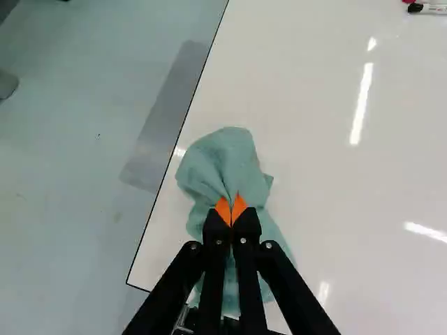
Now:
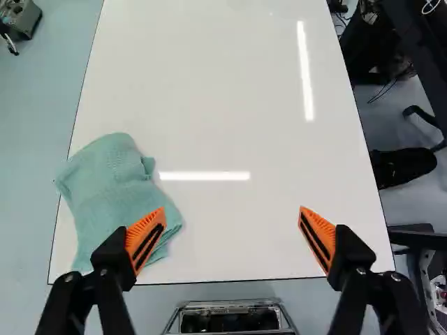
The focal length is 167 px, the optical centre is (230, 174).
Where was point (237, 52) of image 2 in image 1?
[388, 80]
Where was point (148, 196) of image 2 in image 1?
[270, 228]
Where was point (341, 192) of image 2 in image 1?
out of view
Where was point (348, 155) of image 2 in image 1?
out of view
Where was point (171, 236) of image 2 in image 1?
hidden
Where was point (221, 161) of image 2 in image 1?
[349, 207]
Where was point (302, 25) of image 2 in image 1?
out of view
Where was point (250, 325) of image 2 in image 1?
out of view
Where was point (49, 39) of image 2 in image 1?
out of view
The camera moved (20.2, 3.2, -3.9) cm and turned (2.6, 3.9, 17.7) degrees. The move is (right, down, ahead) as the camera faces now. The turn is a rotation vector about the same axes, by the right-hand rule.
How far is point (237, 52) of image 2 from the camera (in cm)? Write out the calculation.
Same point in image 1: (388, 80)
Lens distortion: too large to triangulate
Depth ≈ 38.6 cm
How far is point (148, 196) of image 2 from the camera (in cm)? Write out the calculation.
Same point in image 1: (270, 228)
Lens distortion: small
Corrected for the turn = (270, 228) rotated by (-2.6, -3.9, -17.7) degrees = (274, 222)
Disparity in x = 274 - 148 = 126 px
Pixels from centre = 274 - 230 = 44 px
Depth = (focal length * move right - pixels from centre * move ahead) / disparity = (167 * 20.2 - 44 * (-3.9)) / 126 = (3373.4 - (-171.6)) / 126 = 3545 / 126 = 28.1 cm
